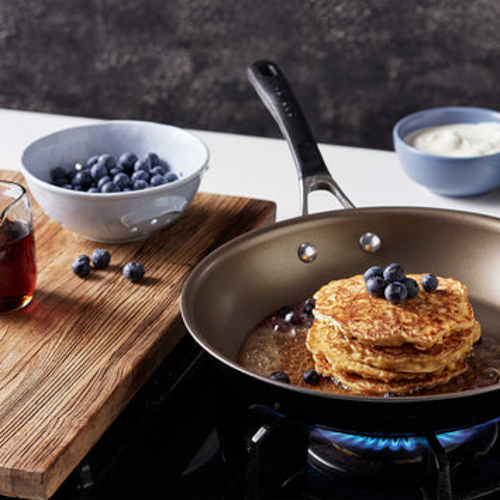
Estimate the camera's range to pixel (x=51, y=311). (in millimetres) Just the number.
943
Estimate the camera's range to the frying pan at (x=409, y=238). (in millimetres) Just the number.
1008
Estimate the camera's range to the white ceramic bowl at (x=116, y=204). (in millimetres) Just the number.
1000
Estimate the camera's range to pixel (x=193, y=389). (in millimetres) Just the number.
926
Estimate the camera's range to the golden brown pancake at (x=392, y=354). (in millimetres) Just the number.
861
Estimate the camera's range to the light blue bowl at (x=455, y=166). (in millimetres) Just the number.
1137
